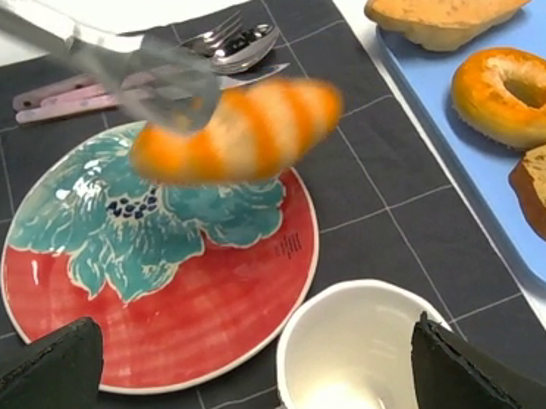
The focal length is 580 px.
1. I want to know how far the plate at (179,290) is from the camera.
39 cm
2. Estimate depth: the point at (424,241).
41 cm
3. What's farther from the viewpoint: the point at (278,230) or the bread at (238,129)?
the point at (278,230)
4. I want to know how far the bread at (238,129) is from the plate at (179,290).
12 cm
